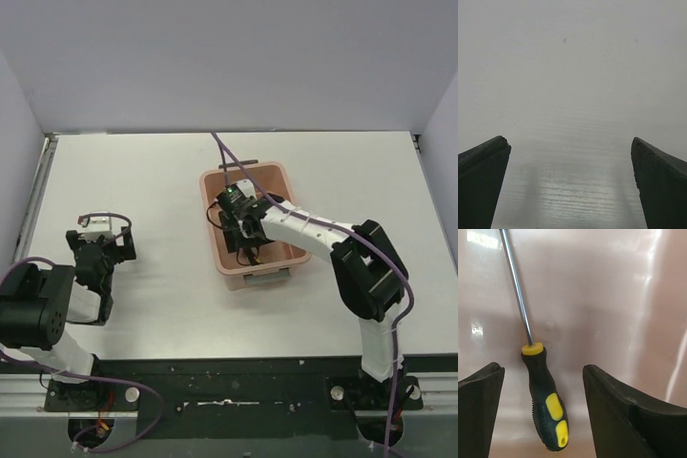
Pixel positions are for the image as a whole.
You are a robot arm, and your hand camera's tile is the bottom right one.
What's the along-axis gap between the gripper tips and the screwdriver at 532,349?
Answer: 1.8 cm.
